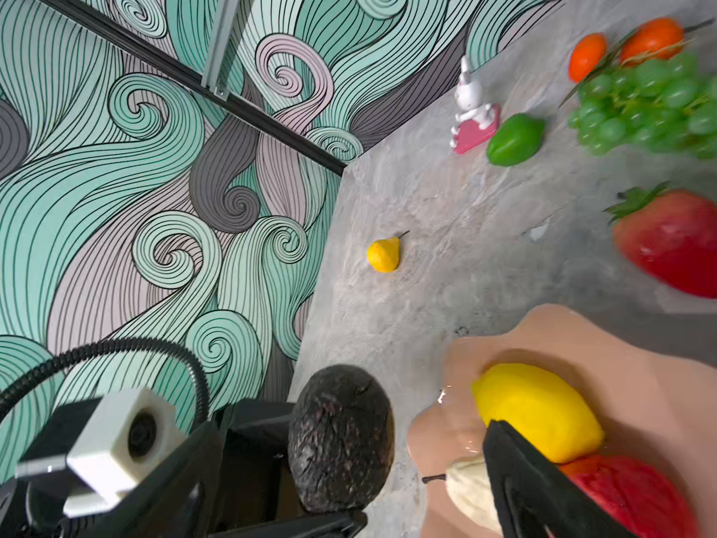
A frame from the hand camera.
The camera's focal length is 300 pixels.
Input: am i left of the fruit bowl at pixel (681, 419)
Answer in JSON.
Output: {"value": true}
Input: Would the hand remain short of the fruit bowl following a 5.5 in forward move along its axis? Answer in JSON.
Output: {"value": false}
Input: How far must the jaws travel forward to reach the level of the dark round fruit at pixel (340, 430)? I need it in inches. Answer in JSON.
Output: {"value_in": 1}
